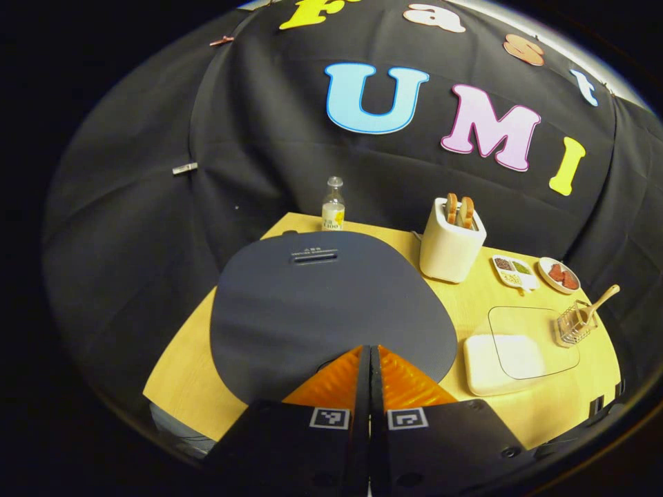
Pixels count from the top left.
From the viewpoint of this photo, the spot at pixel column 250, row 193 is 0.786 meters away.
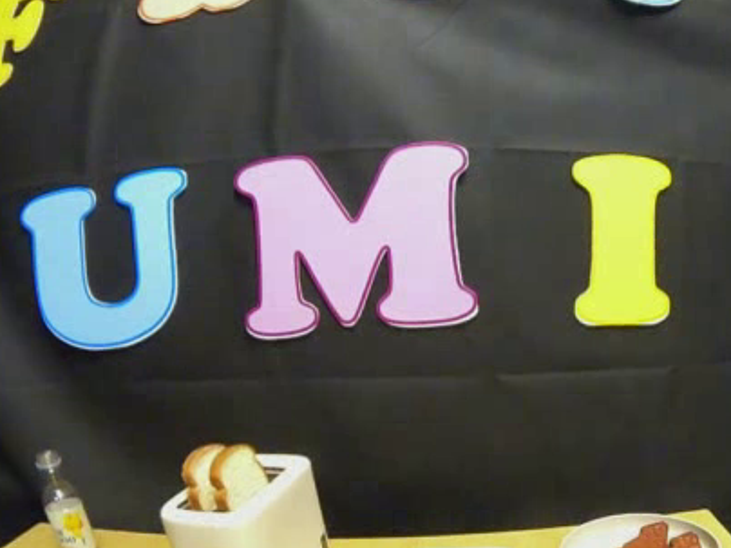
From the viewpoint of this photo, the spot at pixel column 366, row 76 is 0.889 meters away.
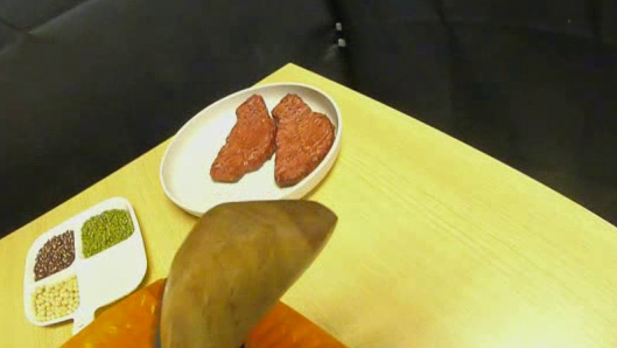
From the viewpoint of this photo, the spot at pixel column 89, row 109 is 0.497 meters away.
